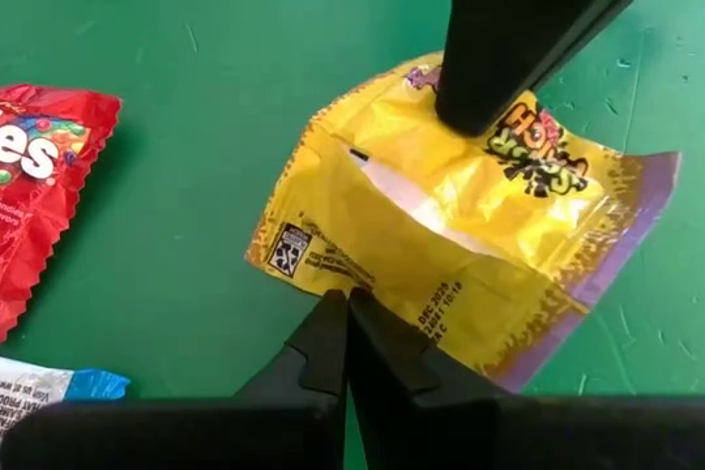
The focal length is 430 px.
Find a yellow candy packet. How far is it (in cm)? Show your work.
Position in the image: (487, 227)
Edges: (304, 133), (612, 280)
Span in the image = √((612 − 304)² + (280 − 133)²) = 341 px
Physical span ≈ 6.6 cm
Depth = focal length × physical span / span in the image = 430 × 6.6 / 341 = 8.3 cm
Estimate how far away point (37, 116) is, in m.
0.12
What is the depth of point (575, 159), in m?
0.09
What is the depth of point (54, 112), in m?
0.12
